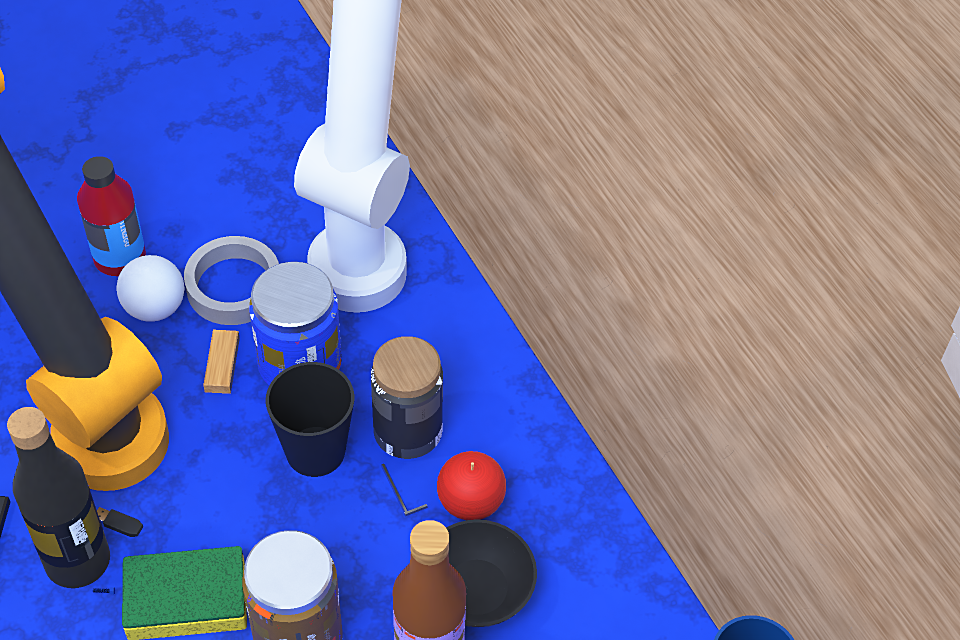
**Question:** Compute the depth of the hex key @ 398,495 in camera coordinates. Give it in cm.
**Answer:** 151 centimetres.

**Question:** Compute the depth of the bottle @ 109,217 in camera coordinates. Give it in cm.
**Answer:** 158 centimetres.

**Question:** Compute the depth of point 483,532 in camera coordinates. Give it in cm.
**Answer:** 147 centimetres.

**Question:** Compute the depth of the ball @ 150,288 in camera coordinates. Give it in cm.
**Answer:** 157 centimetres.

**Question:** Compute the depth of point 590,430 in camera coordinates. Give it in cm.
**Answer:** 235 centimetres.

**Question:** Compute the depth of the jar @ 292,589 in camera coordinates. Give it in cm.
**Answer:** 130 centimetres.

**Question:** Find the depth of point 478,592. Give it in cm.
**Answer:** 145 centimetres.

